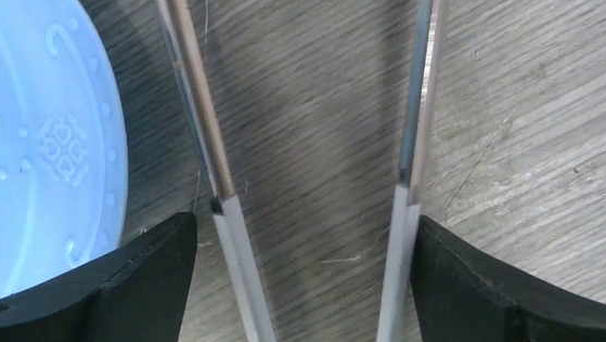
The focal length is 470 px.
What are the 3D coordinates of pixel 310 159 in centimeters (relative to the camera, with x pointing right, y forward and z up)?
(0.2, 14.8, 0.4)

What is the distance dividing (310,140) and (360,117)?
0.67 inches

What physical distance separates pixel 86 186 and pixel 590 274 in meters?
0.160

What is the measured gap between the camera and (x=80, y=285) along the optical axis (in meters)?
0.089

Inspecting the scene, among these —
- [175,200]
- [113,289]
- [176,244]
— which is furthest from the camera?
[175,200]

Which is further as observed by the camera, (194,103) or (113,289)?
(194,103)

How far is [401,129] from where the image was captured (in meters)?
0.144

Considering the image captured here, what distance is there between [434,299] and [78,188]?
0.106m

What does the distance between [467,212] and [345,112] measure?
0.051 metres

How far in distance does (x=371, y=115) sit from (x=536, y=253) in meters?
0.070

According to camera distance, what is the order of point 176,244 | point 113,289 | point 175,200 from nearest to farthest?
1. point 113,289
2. point 176,244
3. point 175,200

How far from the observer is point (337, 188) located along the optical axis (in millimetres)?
149

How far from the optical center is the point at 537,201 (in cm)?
14.7

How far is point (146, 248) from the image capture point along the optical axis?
113mm

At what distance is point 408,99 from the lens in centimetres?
14.2

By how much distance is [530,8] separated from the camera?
135 mm

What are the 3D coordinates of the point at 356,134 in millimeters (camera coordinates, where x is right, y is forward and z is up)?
(17, 145, 11)

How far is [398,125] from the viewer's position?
5.67 inches

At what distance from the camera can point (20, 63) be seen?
14.0cm

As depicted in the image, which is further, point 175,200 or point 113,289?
point 175,200

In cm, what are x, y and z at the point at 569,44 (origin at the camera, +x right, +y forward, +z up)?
(7.9, 13.7, 3.7)

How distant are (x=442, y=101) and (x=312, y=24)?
46 millimetres

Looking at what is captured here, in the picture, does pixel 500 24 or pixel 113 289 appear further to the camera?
pixel 500 24
